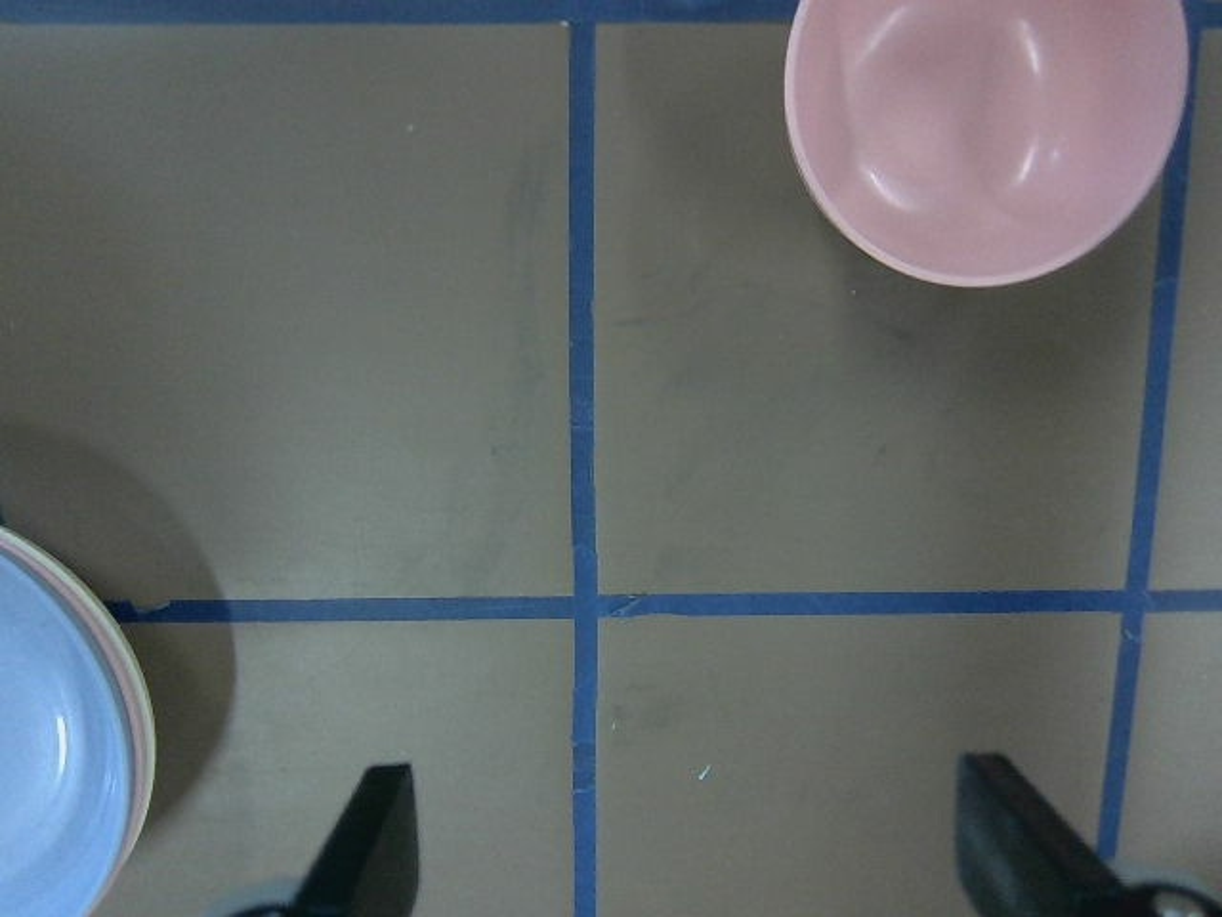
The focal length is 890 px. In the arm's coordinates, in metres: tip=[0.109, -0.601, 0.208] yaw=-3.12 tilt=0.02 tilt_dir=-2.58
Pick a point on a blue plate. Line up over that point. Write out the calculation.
Blue plate: at (65, 759)
Spot straight below the gripper: (634, 546)
Gap right in the picture: about -0.245 m
Gap up in the picture: about -0.086 m
Picture right, in the arm's axes = (cos(yaw), sin(yaw)) = (cos(-3.12), sin(-3.12)) = (-1.000, -0.022)
Picture up, in the arm's axes = (-sin(yaw), cos(yaw)) = (0.022, -1.000)
Move = gap right * picture right + gap up * picture up = -0.245 * (-1.000, -0.022) + (-0.086) * (0.022, -1.000) = (0.243, 0.091) m
New position = tip + move = (0.109, -0.601) + (0.243, 0.091) = (0.352, -0.510) m
Distance to move = sqrt(0.243^2 + 0.091^2) = 0.259 m
Lined up before moving (within 0.02 m)? 0.259 >= 0.02, so no
